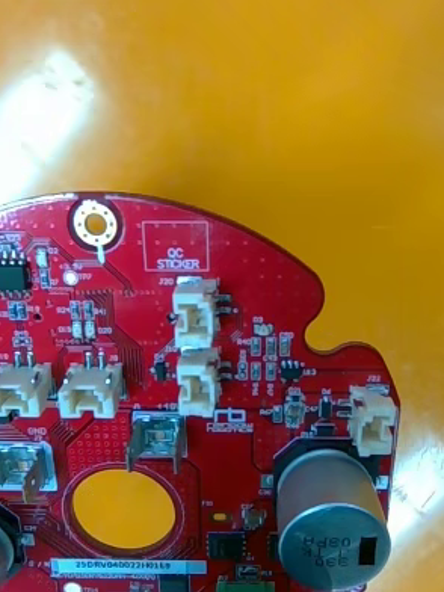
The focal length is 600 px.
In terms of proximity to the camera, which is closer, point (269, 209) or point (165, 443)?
point (165, 443)

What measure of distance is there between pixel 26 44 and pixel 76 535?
0.342ft

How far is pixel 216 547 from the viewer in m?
0.11

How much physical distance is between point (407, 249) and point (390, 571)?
0.10 m

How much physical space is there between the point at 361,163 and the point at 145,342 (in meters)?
0.08

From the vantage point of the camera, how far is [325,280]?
5.94 inches

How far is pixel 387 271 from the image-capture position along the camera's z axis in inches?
5.94

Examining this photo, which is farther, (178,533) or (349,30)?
(349,30)

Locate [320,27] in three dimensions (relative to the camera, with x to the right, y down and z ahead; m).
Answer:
(0.022, -0.060, 0.136)

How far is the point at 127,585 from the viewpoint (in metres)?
0.11

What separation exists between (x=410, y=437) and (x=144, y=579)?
3.44 inches

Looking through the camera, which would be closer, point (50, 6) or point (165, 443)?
point (165, 443)

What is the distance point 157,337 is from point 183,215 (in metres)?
0.02

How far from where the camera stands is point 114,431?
101mm

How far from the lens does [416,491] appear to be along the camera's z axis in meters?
0.17

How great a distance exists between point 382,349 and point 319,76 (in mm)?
70

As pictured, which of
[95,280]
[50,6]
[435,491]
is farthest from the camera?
[435,491]

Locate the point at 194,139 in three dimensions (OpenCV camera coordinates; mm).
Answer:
(-6, -36, 142)

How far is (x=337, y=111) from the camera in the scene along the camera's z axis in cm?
14.1

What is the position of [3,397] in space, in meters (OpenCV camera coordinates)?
(-0.035, 0.017, 0.096)

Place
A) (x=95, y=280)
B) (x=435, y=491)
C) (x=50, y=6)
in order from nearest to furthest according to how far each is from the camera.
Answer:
(x=95, y=280) < (x=50, y=6) < (x=435, y=491)

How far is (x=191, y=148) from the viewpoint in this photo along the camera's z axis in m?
0.14

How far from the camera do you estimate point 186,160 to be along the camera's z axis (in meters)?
0.14
